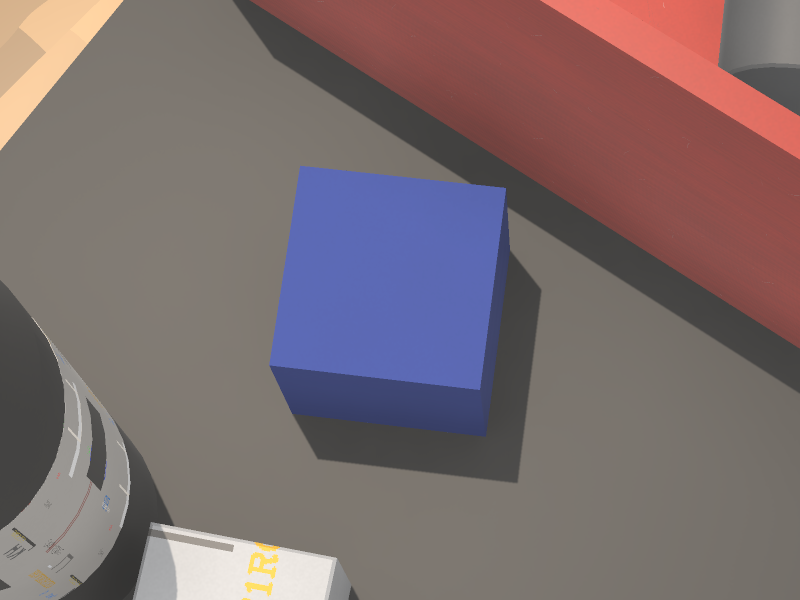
- depth from camera for the cube at (392, 300)
- 542 mm
- depth from camera for point (558, 43)
- 500 mm
- how far is it the cube at (392, 300) to point (741, 295)
- 92 mm
- i need the depth for point (741, 295)
- 575 mm
- How far does point (731, 42) lie from the point of view of this shot?
- 568 mm
